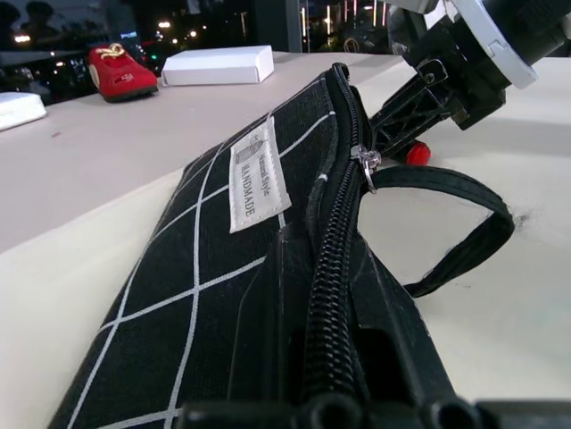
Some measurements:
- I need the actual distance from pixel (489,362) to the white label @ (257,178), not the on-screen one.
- 11.4 centimeters
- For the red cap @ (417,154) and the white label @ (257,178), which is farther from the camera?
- The red cap
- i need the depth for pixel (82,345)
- 15.3 centimeters
